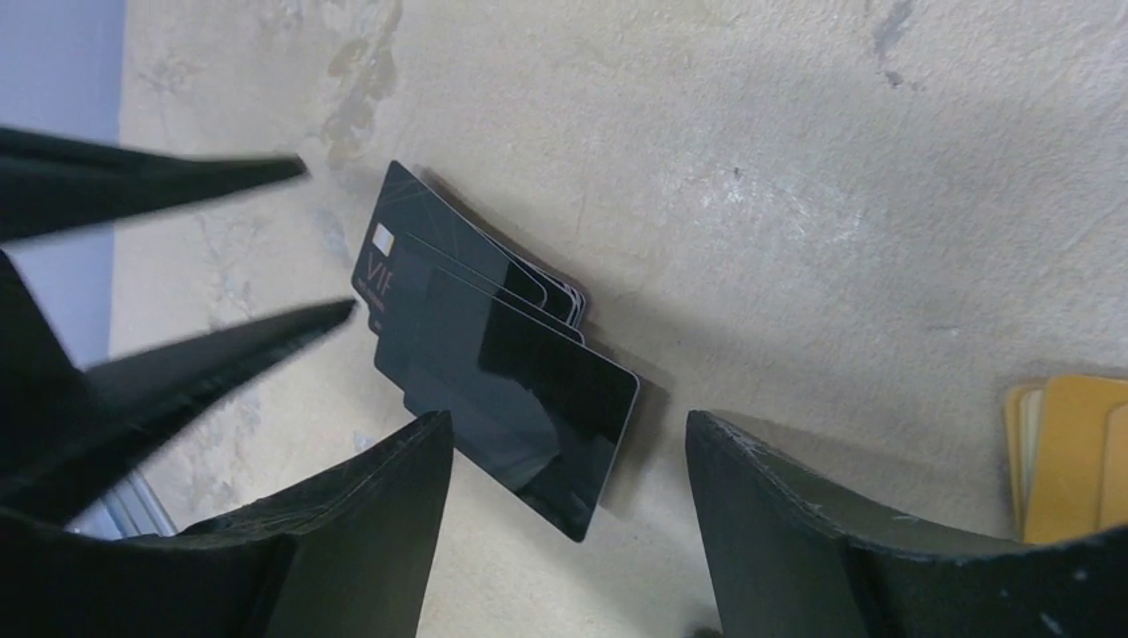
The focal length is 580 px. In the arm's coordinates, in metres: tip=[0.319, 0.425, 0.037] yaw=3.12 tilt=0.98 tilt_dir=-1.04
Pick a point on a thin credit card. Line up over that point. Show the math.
Thin credit card: pixel (534, 392)
Where the gripper would land: (593, 422)
Offset right in the picture ≈ -0.021 m
Offset up in the picture ≈ 0.006 m
Picture right, in the arm's axes = (cos(yaw), sin(yaw)) = (cos(3.12), sin(3.12)) = (-1.000, 0.022)
Picture up, in the arm's axes = (-sin(yaw), cos(yaw)) = (-0.022, -1.000)
Move = offset right × picture right + offset up × picture up = -0.021 × (-1.000, 0.022) + 0.006 × (-0.022, -1.000) = (0.021, -0.006) m
New position = tip + move = (0.319, 0.425) + (0.021, -0.006) = (0.340, 0.419) m
Distance to move = √(0.021² + (-0.006)²) = 0.022 m
Already lined up (within 0.02 m)? 0.022 ≥ 0.02, so no
